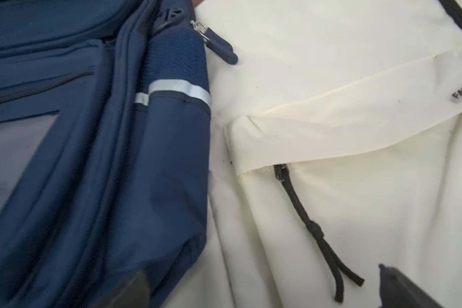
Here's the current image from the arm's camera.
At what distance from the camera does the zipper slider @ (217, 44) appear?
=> Depth: 23.6 cm.
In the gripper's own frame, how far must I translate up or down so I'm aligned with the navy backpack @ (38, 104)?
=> Shift 3.4 cm up.
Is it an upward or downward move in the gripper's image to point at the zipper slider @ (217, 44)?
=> The gripper should go up.
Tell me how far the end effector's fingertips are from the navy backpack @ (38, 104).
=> 18.7 cm.
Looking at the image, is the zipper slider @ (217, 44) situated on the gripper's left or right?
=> The zipper slider @ (217, 44)? left.
